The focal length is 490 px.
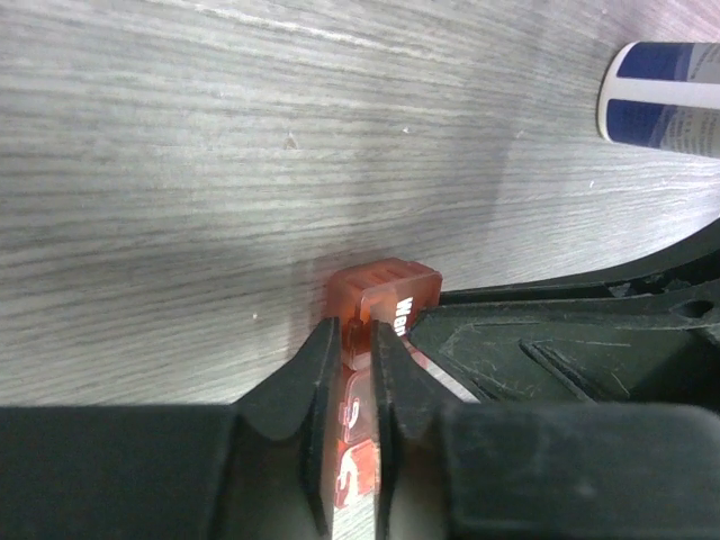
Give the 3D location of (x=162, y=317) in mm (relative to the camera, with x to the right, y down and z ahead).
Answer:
(-51, 12, 126)

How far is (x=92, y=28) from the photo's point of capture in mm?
95

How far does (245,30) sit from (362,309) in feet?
0.260

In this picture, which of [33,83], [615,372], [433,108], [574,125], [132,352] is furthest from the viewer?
[574,125]

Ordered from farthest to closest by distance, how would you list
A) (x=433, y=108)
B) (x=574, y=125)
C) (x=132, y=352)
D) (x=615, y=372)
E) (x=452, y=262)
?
(x=574, y=125)
(x=452, y=262)
(x=433, y=108)
(x=615, y=372)
(x=132, y=352)

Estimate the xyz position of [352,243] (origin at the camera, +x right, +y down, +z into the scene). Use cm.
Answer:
(-0.2, -0.9, 16.4)

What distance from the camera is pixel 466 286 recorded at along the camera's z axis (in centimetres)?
22.3

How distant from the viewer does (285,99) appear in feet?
0.422

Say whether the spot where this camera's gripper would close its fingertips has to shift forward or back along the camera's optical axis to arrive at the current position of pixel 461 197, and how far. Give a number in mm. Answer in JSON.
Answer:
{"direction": "forward", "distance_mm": 48}

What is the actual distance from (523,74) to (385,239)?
0.093 metres

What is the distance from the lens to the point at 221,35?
11.2 cm

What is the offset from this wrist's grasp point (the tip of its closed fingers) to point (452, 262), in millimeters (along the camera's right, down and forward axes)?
(43, -22, 59)

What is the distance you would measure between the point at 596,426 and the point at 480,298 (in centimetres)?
13.8

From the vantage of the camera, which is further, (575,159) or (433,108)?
(575,159)

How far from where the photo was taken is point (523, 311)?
15.0 centimetres

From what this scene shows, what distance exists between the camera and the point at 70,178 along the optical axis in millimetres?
101

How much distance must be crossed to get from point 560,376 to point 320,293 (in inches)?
3.15

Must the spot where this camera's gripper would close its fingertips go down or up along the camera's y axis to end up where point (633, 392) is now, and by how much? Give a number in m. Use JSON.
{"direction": "down", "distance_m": 0.018}

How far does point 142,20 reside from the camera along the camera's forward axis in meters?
0.100

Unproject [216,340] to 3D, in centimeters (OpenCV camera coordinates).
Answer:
(-4.1, 2.0, 13.9)

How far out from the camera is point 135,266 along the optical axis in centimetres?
11.6

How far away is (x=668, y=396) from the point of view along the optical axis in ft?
0.464

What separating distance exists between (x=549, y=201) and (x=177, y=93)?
0.197 metres

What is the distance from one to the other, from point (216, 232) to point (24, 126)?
0.157 ft

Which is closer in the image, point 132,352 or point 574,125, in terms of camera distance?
point 132,352

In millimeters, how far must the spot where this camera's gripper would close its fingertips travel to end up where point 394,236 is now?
44
